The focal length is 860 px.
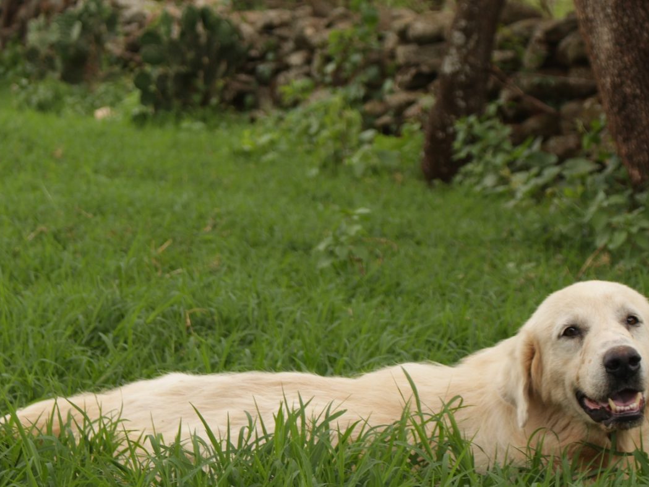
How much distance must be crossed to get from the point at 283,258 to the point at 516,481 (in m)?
2.63

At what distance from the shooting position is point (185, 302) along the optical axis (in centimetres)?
395

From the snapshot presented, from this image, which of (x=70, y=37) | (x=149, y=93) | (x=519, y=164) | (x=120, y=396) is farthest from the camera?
(x=70, y=37)

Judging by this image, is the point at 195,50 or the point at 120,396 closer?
the point at 120,396

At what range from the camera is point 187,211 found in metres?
5.87

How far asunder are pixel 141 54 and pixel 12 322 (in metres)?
7.79

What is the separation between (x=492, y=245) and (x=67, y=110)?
25.4 feet

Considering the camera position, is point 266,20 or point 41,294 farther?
point 266,20

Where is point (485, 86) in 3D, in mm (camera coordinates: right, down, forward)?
(1400, -1367, 7592)

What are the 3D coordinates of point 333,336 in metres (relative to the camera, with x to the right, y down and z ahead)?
(0.04, 0.40, 3.75)

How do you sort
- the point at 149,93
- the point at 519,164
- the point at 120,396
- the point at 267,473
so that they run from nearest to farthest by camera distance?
the point at 267,473
the point at 120,396
the point at 519,164
the point at 149,93

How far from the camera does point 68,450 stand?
7.85 feet

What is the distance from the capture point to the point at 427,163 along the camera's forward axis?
7663 millimetres

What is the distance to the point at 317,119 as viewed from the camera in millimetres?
8942

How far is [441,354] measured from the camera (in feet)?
12.0

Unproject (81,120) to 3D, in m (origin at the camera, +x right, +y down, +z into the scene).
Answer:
(-2.92, -1.48, 10.18)

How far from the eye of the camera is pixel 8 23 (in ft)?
57.0

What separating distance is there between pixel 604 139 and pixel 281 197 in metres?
2.61

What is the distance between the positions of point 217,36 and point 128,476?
375 inches

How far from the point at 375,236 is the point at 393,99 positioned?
4129 millimetres

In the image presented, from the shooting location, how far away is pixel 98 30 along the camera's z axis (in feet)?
43.9

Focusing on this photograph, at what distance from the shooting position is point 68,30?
43.4 ft

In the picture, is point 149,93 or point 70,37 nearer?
point 149,93
